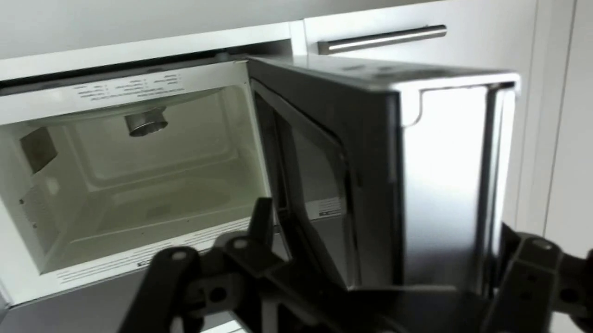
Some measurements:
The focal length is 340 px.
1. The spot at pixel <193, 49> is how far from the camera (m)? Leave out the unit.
0.394
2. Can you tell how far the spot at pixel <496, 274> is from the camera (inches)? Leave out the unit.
4.5
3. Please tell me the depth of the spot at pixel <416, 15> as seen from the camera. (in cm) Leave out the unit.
45.3
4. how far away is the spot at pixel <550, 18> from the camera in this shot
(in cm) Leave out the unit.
54.2
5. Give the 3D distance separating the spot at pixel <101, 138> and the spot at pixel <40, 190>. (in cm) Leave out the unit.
22.5
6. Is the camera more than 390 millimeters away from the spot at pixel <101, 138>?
yes
